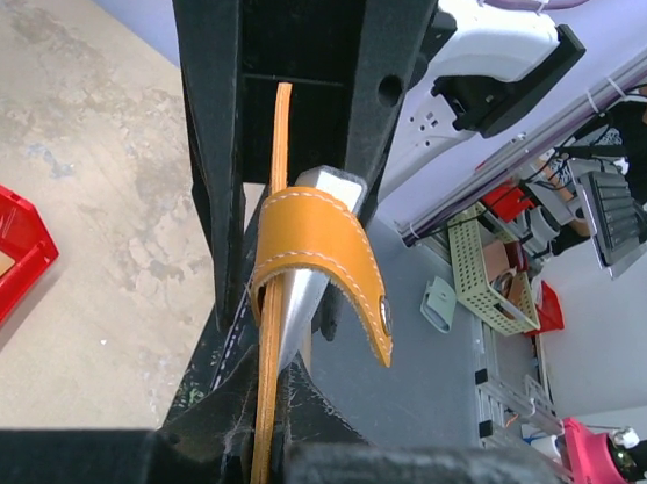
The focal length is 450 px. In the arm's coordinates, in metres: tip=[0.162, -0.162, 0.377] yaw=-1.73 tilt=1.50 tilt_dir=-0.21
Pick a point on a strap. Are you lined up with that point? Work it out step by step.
Strap: pixel (309, 231)
Where the gripper would land if it went straight down: (275, 354)
Error right in the image ≈ -0.024 m, ignoring height (the point only appears right of the landing spot because of the viewpoint)
Error up in the image ≈ 0.003 m
Image right, in the arm's axes = (cos(yaw), sin(yaw)) = (cos(-1.73), sin(-1.73)) = (-0.159, -0.987)
Image up, in the arm's axes = (-sin(yaw), cos(yaw)) = (0.987, -0.159)
Move = error right × image right + error up × image up = -0.024 × (-0.159, -0.987) + 0.003 × (0.987, -0.159) = (0.007, 0.023) m
Target = tip + move = (0.162, -0.162) + (0.007, 0.023) = (0.169, -0.139) m
Distance to move = √(0.007² + 0.023²) = 0.024 m
Lined up (within 0.02 m)? 0.024 ≥ 0.02, so no
